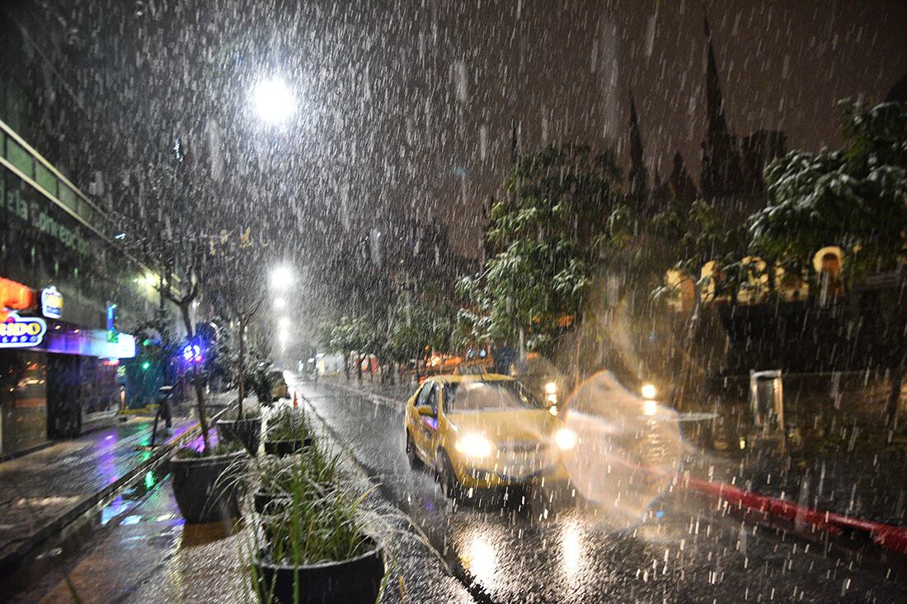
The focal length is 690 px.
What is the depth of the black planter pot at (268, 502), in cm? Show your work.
Edges: (253, 496), (287, 496)
True size ≈ 24.6 cm
Size in pixels = 287 - 253 = 34 px
Depth = focal length * true size / size in pixels = 690 * 24.6 / 34 = 499.2 cm
